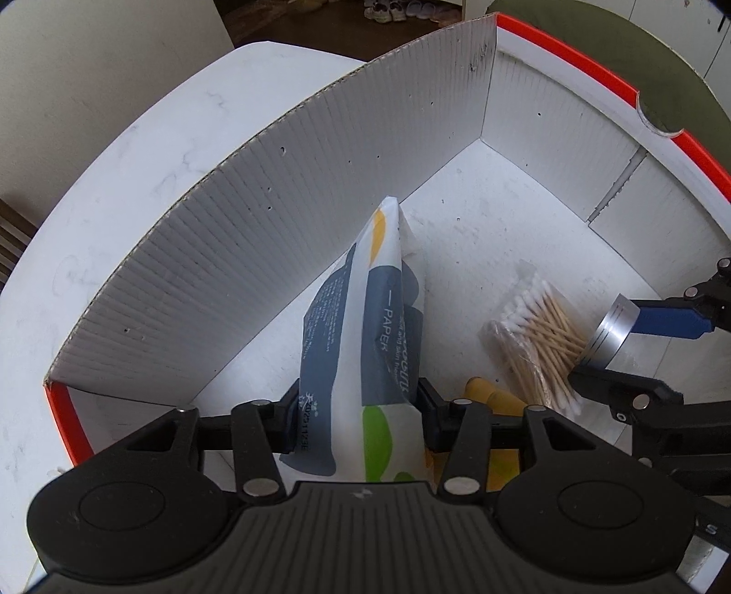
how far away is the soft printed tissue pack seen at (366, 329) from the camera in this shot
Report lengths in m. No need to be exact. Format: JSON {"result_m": 0.10}
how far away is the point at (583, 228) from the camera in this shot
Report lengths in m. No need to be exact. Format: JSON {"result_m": 0.19}
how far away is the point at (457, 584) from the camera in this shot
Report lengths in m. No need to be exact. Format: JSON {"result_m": 0.04}
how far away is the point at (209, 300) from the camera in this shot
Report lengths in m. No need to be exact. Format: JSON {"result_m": 0.14}
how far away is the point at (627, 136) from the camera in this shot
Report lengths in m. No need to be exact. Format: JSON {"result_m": 0.12}
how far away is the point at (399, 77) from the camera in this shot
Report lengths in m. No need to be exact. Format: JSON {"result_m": 0.13}
